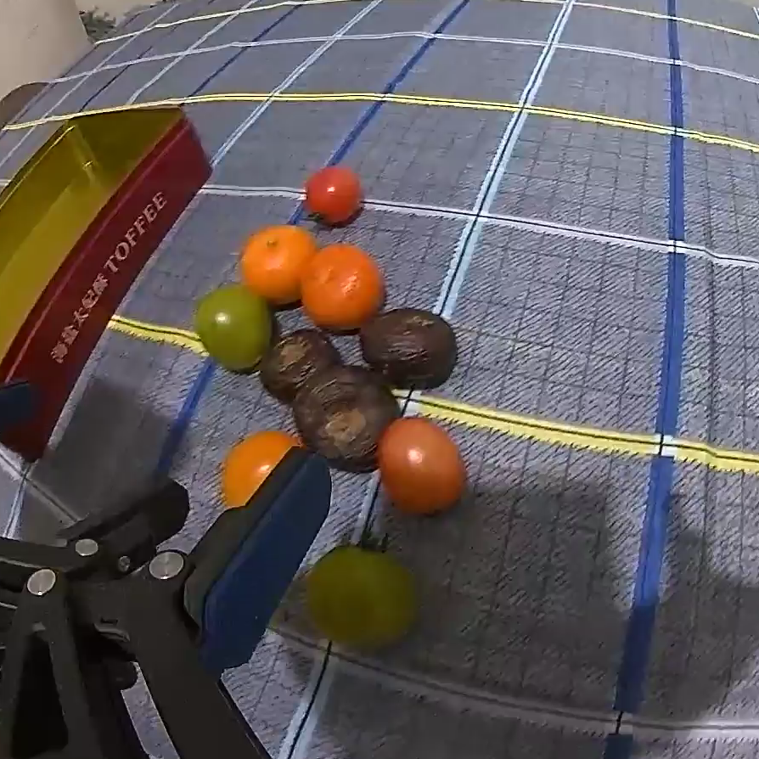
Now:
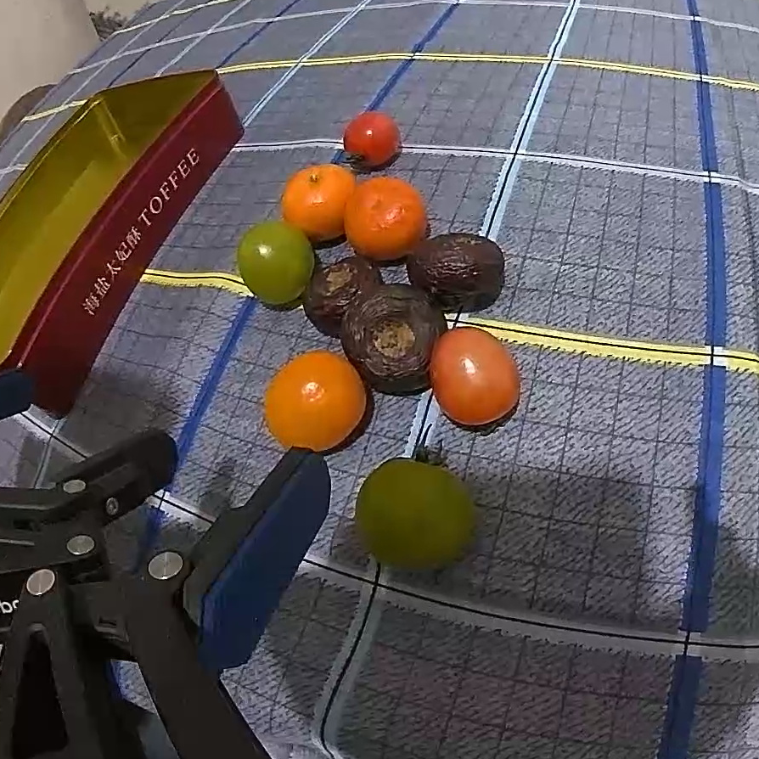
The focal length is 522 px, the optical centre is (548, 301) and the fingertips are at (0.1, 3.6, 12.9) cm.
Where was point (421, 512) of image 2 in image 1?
[366, 596]
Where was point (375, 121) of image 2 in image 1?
[336, 178]
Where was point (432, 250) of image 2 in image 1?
[383, 331]
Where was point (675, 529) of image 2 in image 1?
[612, 617]
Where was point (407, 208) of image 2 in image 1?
[362, 281]
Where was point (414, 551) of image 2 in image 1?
[360, 632]
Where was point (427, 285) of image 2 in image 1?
[378, 366]
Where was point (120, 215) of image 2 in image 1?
[89, 258]
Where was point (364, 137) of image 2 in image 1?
[326, 194]
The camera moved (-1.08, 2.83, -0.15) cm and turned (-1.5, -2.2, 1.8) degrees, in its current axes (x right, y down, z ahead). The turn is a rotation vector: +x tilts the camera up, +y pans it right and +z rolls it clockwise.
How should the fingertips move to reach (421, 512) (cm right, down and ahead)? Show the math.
Same point in image 1: (366, 596)
Lens distortion: too large to triangulate
Depth by eye ≈ 13.9 cm
Right of the camera ≈ -3.7 cm
Down from the camera ≈ 6.1 cm
From the fingertips = (right, down, depth) - fingertips = (-3.7, 6.1, 13.9) - (0.1, 3.6, 12.9) = (-3.8, 2.5, 1.0) cm
Between the fingers? no
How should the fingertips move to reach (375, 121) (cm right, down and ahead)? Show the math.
Same point in image 1: (336, 178)
Lens distortion: too large to triangulate
Depth by eye ≈ 25.5 cm
Right of the camera ≈ -9.2 cm
Down from the camera ≈ -9.6 cm
From the fingertips = (right, down, depth) - fingertips = (-9.2, -9.6, 25.5) - (0.1, 3.6, 12.9) = (-9.3, -13.2, 12.6) cm
Between the fingers? no
